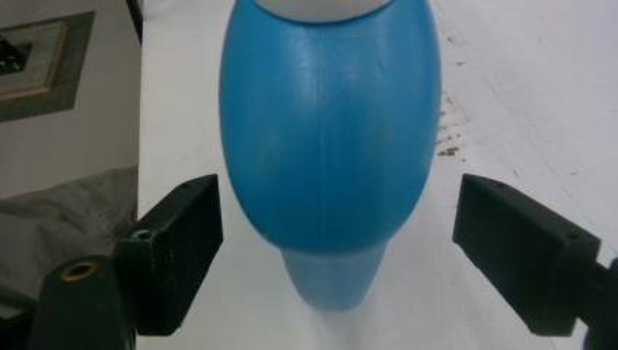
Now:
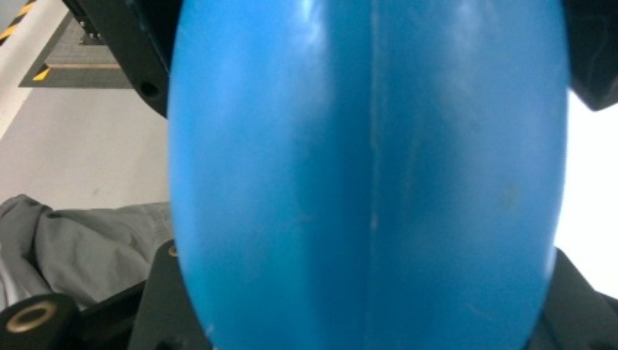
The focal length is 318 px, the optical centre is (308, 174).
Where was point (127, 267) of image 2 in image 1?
[59, 246]
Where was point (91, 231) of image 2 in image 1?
[0, 214]
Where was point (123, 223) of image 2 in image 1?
[45, 200]
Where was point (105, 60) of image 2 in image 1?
[16, 88]
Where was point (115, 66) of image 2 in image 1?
[32, 92]
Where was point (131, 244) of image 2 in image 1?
[60, 218]
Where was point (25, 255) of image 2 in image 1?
out of view
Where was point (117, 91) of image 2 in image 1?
[36, 118]
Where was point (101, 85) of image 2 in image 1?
[17, 116]
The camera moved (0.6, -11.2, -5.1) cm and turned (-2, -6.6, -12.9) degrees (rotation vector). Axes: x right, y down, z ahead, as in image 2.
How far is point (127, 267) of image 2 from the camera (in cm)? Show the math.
Same point in image 1: (59, 246)
Lens distortion: small
With the camera's turn undone = (59, 246) rotated by (2, 6.6, 12.9) degrees = (107, 181)
Shift in y = 181 − 267 = -86 px
Pixels from centre = 181 − 174 = 7 px
Depth = (focal length × move down − pixels from centre × move ahead) ÷ shift = (318 × (-11.2) − 7 × (-5.1)) ÷ (-86) = (-3561.6 − (-35.7)) ÷ (-86) = -3525.9 ÷ (-86) = 41.0 cm
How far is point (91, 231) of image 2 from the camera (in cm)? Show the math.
Same point in image 1: (0, 214)
Lens distortion: small
With the camera's turn undone = (0, 214) rotated by (2, 6.6, 12.9) degrees = (64, 140)
Shift in y = 140 − 231 = -91 px
Pixels from centre = 140 − 174 = -34 px
Depth = (focal length × move down − pixels from centre × move ahead) ÷ shift = (318 × (-11.2) − (-34) × (-5.1)) ÷ (-91) = (-3561.6 − 173.4) ÷ (-91) = -3735 ÷ (-91) = 41.0 cm
